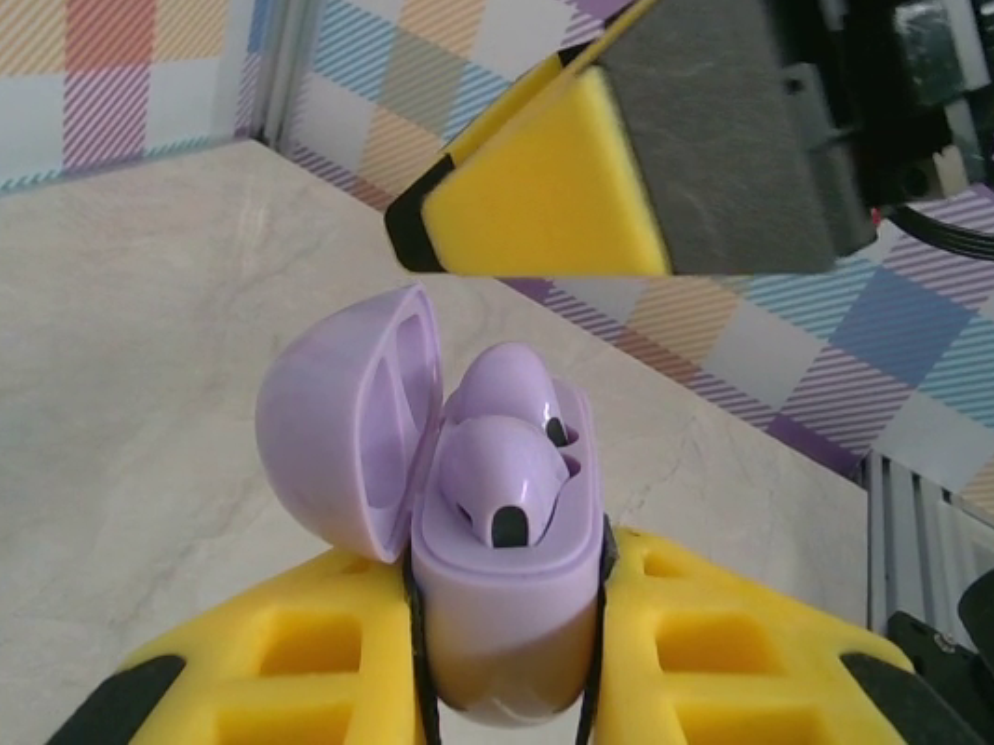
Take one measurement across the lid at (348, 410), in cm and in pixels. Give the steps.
True span ≈ 2.8 cm
Edge pixels: (315, 533), (380, 295)
Span in the image = √((380 - 315)² + (533 - 295)²) = 247 px
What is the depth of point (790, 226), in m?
0.120
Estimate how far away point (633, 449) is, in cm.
57.4
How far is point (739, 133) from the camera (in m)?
0.116
